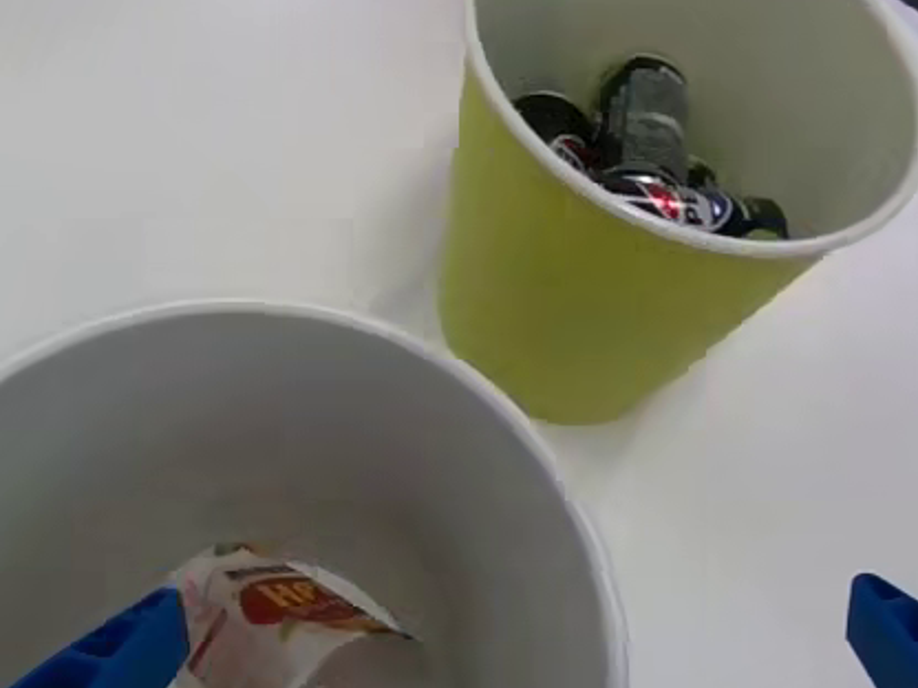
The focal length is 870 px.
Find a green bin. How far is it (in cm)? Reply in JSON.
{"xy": [574, 296], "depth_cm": 37.7}
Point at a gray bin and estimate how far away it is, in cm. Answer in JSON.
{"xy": [563, 581], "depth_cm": 26.5}
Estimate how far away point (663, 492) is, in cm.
51.5
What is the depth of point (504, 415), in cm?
26.7
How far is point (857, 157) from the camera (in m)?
0.404
